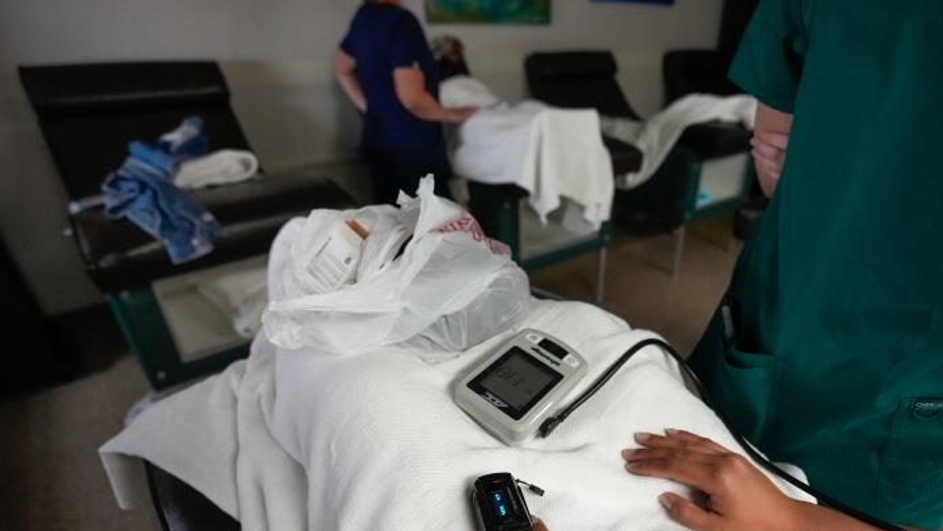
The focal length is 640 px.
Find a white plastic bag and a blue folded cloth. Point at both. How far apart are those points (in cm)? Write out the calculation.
White plastic bag: at (395, 286), depth ≈ 70.2 cm
Blue folded cloth: at (162, 196), depth ≈ 154.8 cm
Difference across the image ≈ 84.4 cm
Depth difference = 154.8 − 70.2 = 84.6 cm
Distance = √(difference across the image² + depth difference²) = √(84.4² + 84.6²) = 119.5 cm
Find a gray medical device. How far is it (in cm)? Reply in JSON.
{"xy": [519, 384], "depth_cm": 70.1}
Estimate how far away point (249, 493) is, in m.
0.720
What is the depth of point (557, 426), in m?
0.692
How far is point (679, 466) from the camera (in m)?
0.630
